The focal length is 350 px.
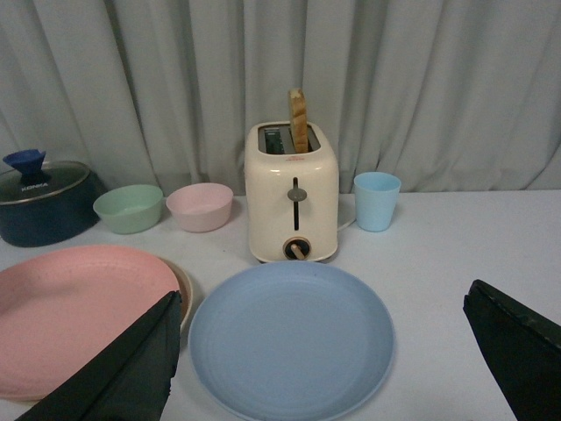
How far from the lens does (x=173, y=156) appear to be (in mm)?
672

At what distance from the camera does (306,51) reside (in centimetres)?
54.8

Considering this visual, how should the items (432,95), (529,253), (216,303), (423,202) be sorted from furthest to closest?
(423,202)
(432,95)
(529,253)
(216,303)

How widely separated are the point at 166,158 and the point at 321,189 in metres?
0.358

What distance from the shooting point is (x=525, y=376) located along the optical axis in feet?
0.251

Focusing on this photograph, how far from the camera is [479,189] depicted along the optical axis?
28.02 inches

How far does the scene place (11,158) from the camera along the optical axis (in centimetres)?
58.3

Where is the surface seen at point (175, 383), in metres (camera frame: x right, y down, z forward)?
(-0.110, 0.176, 0.362)

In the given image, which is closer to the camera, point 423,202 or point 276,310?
point 276,310

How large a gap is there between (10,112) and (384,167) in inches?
26.97

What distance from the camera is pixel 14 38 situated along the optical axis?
542 mm

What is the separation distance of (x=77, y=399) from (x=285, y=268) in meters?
0.426

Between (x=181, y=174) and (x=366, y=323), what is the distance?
18.21 inches

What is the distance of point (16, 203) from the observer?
1.763ft

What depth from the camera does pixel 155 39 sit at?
553mm

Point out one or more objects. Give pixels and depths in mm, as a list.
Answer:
- blue plate (289, 338): 403 mm

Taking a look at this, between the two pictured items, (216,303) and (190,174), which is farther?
(190,174)

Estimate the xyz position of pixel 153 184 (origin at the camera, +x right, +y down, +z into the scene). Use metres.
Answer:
(-0.258, -0.061, 0.707)
